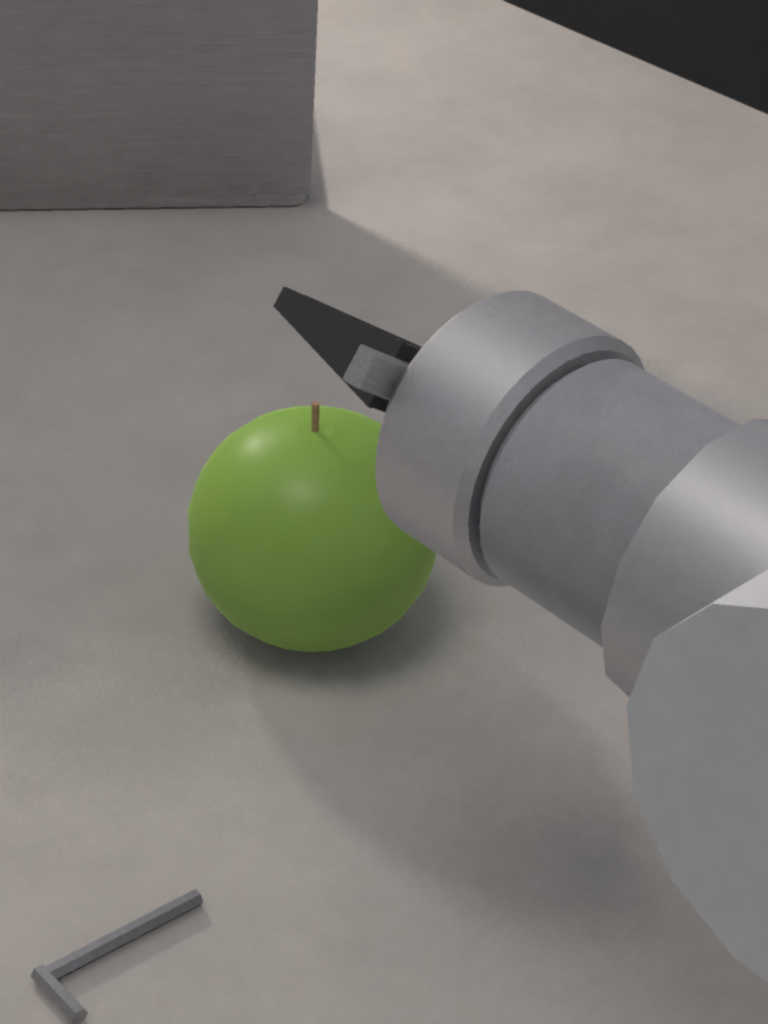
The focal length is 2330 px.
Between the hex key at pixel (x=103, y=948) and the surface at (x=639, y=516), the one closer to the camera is the surface at (x=639, y=516).
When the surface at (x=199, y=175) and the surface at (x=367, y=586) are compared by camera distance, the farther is the surface at (x=199, y=175).
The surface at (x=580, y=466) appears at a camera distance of 53.1 cm.
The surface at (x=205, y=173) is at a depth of 102.2 cm.
